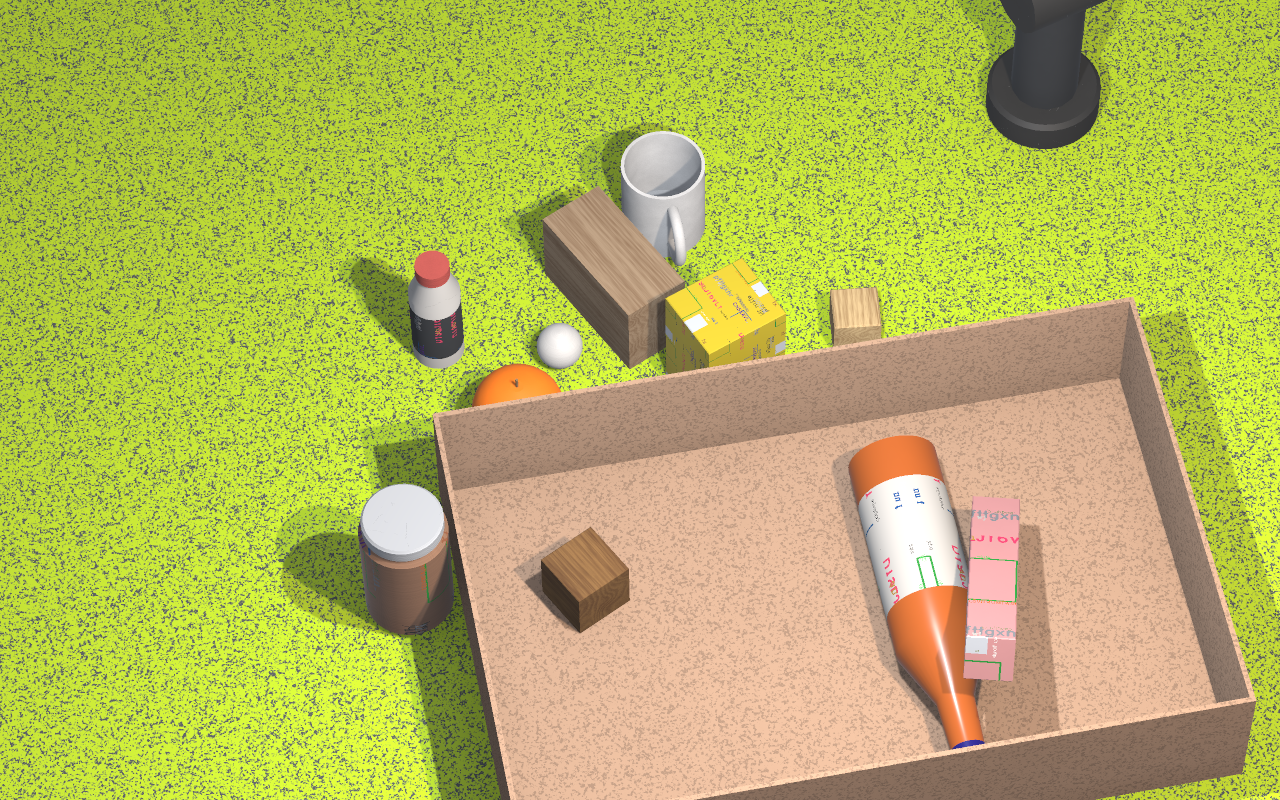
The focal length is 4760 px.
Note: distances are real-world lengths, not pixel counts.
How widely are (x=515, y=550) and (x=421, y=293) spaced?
0.234 metres

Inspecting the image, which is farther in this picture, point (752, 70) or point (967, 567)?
point (752, 70)

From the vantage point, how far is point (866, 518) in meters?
3.975

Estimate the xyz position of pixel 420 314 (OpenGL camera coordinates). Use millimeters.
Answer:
(-187, 73, -4064)

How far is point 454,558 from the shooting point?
3.995 meters

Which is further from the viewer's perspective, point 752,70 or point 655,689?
point 752,70

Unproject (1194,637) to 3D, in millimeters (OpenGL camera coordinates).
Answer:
(462, -198, -3967)

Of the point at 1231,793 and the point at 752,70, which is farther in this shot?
the point at 752,70

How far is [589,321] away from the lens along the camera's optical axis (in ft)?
13.610

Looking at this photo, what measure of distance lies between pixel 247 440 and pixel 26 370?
0.685 feet

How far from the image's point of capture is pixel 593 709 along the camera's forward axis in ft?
12.914

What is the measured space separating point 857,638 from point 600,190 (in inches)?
18.32

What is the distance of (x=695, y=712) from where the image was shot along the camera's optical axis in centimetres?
393.4

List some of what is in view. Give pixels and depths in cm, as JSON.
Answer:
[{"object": "cube", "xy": [854, 315], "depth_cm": 410.4}, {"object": "ball", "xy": [559, 345], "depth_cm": 409.6}]

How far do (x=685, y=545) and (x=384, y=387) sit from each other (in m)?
0.307

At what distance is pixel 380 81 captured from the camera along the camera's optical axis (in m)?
4.301

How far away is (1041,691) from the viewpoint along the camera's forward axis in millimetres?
3941

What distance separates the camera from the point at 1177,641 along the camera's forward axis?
13.010ft
